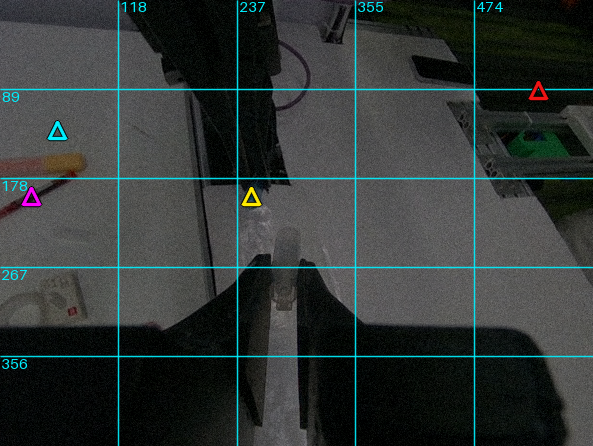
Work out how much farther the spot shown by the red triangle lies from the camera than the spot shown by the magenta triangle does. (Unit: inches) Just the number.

83.4

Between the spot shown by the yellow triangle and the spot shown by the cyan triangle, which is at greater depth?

spot shown by the cyan triangle

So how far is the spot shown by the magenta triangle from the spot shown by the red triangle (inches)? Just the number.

119.8

